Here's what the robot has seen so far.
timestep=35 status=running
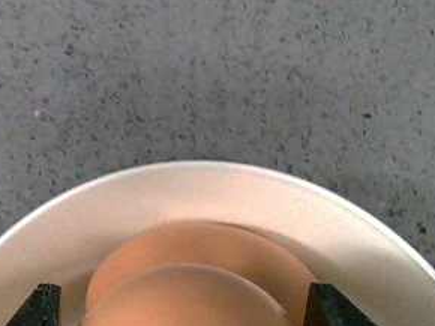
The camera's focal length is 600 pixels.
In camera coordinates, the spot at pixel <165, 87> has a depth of 211mm.
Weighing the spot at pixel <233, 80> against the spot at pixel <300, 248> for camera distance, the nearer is the spot at pixel <300, 248>.
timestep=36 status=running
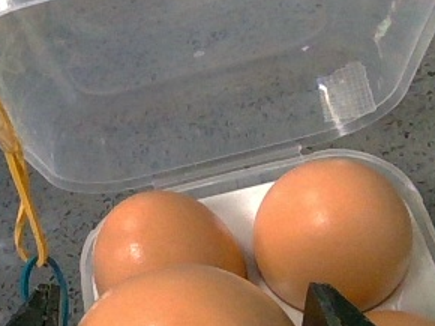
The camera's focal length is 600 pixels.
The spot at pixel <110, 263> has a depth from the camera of 152mm.
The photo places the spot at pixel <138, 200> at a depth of 160mm.
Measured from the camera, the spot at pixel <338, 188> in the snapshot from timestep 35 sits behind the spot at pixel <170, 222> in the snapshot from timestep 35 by 51mm.
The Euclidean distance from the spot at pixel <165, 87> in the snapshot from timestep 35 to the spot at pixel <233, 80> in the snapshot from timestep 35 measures 24mm.
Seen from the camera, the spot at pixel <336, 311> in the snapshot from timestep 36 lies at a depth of 91mm.
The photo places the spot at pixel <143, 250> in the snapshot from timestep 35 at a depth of 131mm.
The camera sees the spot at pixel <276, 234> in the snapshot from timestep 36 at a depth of 159mm.
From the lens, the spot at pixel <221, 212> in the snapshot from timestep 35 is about 145mm away.
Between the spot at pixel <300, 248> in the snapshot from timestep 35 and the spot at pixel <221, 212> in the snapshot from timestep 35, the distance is 20mm.
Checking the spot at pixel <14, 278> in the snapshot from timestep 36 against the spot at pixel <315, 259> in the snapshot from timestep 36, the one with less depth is the spot at pixel <315, 259> in the snapshot from timestep 36.
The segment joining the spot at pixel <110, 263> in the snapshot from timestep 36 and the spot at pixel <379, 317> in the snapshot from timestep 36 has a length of 65mm.
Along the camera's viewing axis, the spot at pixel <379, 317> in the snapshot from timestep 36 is 141mm out.
